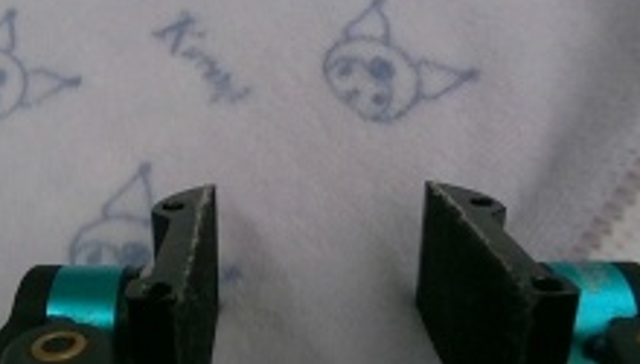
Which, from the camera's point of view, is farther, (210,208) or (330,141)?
(330,141)

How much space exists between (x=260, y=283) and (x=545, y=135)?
61 millimetres

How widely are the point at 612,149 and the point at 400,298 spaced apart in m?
0.04

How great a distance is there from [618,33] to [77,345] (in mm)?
124

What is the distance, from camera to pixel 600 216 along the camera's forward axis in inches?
3.96

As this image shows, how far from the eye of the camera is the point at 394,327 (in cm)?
11.5

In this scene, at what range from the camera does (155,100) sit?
14.0cm

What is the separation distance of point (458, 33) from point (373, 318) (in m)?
0.07

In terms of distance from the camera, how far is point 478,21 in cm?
14.7

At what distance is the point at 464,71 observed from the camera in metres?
0.14

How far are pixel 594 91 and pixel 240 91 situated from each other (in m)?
0.07

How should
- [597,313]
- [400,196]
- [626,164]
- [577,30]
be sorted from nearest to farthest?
1. [597,313]
2. [626,164]
3. [400,196]
4. [577,30]

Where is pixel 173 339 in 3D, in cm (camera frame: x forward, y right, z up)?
(7.0, -1.7, -1.8)

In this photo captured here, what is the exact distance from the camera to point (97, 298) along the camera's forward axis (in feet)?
0.24

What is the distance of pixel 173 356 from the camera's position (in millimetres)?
70

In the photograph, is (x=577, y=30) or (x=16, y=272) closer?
(x=16, y=272)

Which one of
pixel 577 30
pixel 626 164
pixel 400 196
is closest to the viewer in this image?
pixel 626 164

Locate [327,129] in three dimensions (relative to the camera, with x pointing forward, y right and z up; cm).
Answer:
(13.6, 0.1, 1.1)

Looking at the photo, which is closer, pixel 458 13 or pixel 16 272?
pixel 16 272

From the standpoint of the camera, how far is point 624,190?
101mm

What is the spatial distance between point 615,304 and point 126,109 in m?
0.10

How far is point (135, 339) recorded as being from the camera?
0.230 feet

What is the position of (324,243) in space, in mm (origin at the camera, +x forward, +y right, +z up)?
(124, 1, -12)
